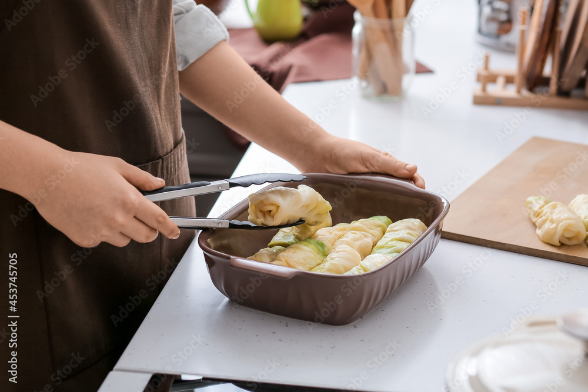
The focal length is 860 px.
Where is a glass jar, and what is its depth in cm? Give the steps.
Position in the image: (383, 56)
Endpoints: (380, 19), (387, 99)
Span in pixels = sqrt((387 - 380)^2 + (99 - 19)^2) = 80 px
Actual span ≈ 16.2 cm
Depth = focal length * actual span / span in pixels = 860 * 16.2 / 80 = 174.2 cm
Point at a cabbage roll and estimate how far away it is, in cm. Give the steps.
Position in the image: (288, 206)
Endpoints: (249, 207), (330, 205)
Span in pixels = sqrt((330 - 249)^2 + (207 - 205)^2) = 81 px
Actual span ≈ 9.7 cm
Depth = focal length * actual span / span in pixels = 860 * 9.7 / 81 = 103.0 cm
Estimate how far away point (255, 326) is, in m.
0.985
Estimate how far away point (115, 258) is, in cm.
111.9
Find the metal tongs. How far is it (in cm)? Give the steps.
Position in the image: (220, 188)
Endpoints: (147, 198), (305, 178)
Span in pixels = sqrt((305 - 147)^2 + (198 - 178)^2) = 159 px
Actual span ≈ 18.5 cm
Depth = focal length * actual span / span in pixels = 860 * 18.5 / 159 = 100.1 cm
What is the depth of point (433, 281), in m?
1.068
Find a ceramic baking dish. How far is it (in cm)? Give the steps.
Position in the image: (325, 286)
Endpoints: (216, 286), (447, 212)
Span in pixels = sqrt((447 - 216)^2 + (286 - 212)^2) = 243 px
Actual span ≈ 27.8 cm
Depth = focal length * actual span / span in pixels = 860 * 27.8 / 243 = 98.4 cm
